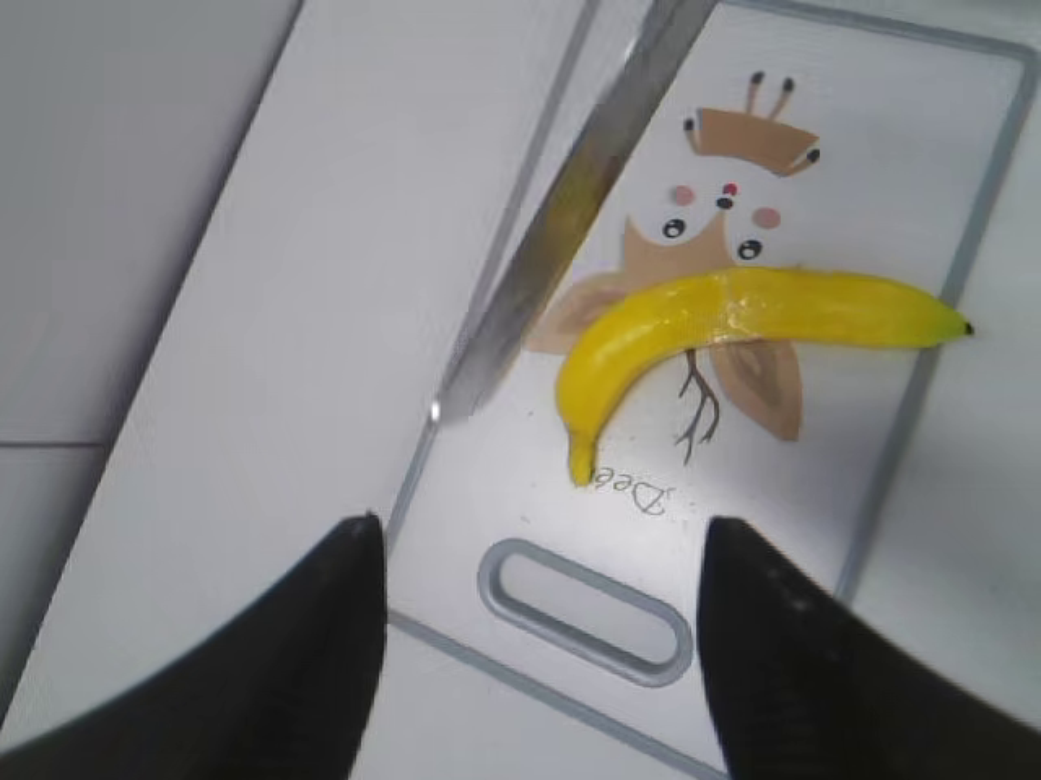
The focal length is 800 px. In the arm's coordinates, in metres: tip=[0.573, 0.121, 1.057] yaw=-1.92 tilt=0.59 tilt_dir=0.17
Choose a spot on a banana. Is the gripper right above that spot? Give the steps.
Banana: pixel (736, 304)
Spot straight below the gripper: (713, 516)
Error right in the image ≈ 0.015 m
Error up in the image ≈ 0.096 m
Image right, in the arm's axes = (cos(yaw), sin(yaw)) = (cos(-1.92), sin(-1.92)) = (-0.342, -0.940)
Image up, in the arm's axes = (-sin(yaw), cos(yaw)) = (0.940, -0.342)
Move = error right · image right + error up · image up = 0.015 · (-0.342, -0.940) + 0.096 · (0.940, -0.342) = (0.085, -0.047) m
Target = tip + move = (0.573, 0.121) + (0.085, -0.047) = (0.658, 0.074) m
Length of the move = √(0.085² + (-0.047)²) = 0.097 m
Lined up (within 0.02 m)? 0.097 ≥ 0.02, so no
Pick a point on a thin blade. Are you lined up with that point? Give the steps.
Thin blade: pixel (612, 130)
Spot straight below the gripper: (713, 516)
Error right in the image ≈ -0.047 m
Error up in the image ≈ 0.199 m
Image right, in the arm's axes = (cos(yaw), sin(yaw)) = (cos(-1.92), sin(-1.92)) = (-0.342, -0.940)
Image up, in the arm's axes = (-sin(yaw), cos(yaw)) = (0.940, -0.342)
Move = error right · image right + error up · image up = -0.047 · (-0.342, -0.940) + 0.199 · (0.940, -0.342) = (0.203, -0.024) m
Target = tip + move = (0.573, 0.121) + (0.203, -0.024) = (0.776, 0.097) m
Length of the move = √(0.203² + (-0.024)²) = 0.204 m
Lined up (within 0.02 m)? 0.204 ≥ 0.02, so no
